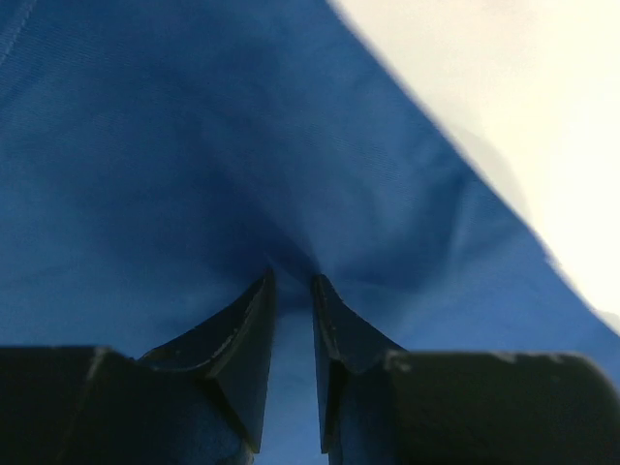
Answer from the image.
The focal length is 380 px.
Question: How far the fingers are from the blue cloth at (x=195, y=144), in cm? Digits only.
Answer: 6.3

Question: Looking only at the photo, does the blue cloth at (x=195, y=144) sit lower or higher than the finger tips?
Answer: higher

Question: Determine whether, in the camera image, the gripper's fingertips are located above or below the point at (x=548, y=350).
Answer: above

